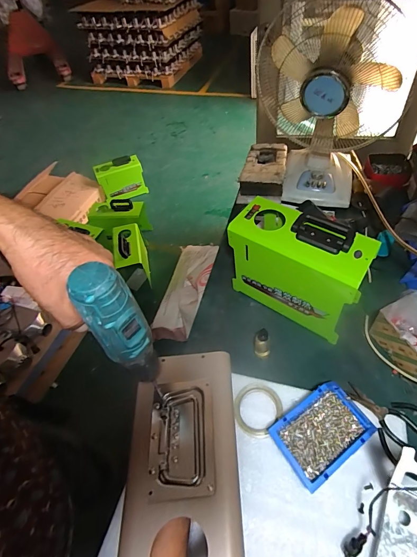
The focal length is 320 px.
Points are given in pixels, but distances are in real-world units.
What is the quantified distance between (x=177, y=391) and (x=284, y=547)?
344 millimetres

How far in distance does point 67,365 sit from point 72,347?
0.267 feet

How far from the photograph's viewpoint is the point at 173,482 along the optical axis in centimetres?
42.0

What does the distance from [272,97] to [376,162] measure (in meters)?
0.57

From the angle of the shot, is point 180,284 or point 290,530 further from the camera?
point 180,284

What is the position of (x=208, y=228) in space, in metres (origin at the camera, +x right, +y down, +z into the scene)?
(0.005, -0.336, 2.047)

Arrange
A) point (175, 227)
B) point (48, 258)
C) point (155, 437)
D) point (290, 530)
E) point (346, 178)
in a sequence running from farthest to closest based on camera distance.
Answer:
point (175, 227)
point (346, 178)
point (290, 530)
point (155, 437)
point (48, 258)

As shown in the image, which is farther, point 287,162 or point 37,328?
point 37,328

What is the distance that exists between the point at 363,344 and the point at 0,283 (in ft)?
5.29

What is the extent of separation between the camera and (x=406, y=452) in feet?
2.01

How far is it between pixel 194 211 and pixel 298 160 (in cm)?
109.6

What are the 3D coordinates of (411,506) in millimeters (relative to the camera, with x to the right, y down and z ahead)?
(333, 366, 541)

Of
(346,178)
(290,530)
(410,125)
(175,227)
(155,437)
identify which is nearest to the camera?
(155,437)

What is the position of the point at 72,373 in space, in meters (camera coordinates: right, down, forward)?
(-0.607, 0.413, 1.568)

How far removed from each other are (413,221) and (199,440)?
813 mm

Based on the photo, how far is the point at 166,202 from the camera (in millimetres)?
2208

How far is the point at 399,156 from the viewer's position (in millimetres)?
1121

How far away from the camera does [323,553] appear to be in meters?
0.56

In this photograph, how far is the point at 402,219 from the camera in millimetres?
875

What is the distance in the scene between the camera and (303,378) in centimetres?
75.2

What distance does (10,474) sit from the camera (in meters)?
0.35

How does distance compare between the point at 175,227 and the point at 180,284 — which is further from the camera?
the point at 175,227

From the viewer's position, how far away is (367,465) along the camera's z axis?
614 mm
